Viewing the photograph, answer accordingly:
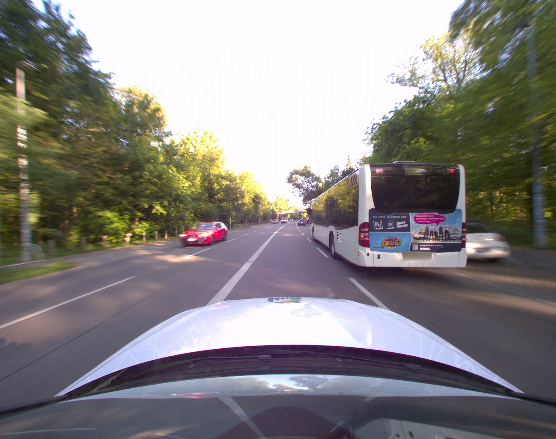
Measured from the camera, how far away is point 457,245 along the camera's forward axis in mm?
4266

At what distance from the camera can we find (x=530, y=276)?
5180 millimetres

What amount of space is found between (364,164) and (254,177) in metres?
61.7

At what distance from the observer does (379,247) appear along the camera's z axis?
4.27m

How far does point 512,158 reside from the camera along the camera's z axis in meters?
8.64

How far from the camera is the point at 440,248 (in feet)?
13.9

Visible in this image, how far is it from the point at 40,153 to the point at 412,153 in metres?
10.6

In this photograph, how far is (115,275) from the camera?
19.9 ft

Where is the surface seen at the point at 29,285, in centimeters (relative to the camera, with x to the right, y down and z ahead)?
(-651, 171, 537)

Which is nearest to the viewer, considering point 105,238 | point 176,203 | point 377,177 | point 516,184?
point 377,177

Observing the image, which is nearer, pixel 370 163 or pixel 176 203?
pixel 370 163

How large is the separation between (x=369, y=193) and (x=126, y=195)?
698 inches

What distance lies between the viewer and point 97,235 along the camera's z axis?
1405 centimetres

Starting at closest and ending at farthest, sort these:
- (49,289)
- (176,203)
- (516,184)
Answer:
(49,289) → (516,184) → (176,203)

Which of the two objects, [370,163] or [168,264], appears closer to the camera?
[370,163]

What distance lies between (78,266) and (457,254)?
450 inches

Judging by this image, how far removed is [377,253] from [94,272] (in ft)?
27.4

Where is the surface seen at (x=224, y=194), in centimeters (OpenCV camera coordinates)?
(-971, -390, 3510)

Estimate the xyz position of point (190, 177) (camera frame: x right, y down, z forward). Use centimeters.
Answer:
(-1173, -521, 2676)

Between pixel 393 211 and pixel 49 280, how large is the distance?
899 centimetres

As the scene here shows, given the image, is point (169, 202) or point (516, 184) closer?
point (516, 184)

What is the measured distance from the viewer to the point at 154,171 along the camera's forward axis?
16911 mm

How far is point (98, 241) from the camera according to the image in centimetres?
1489
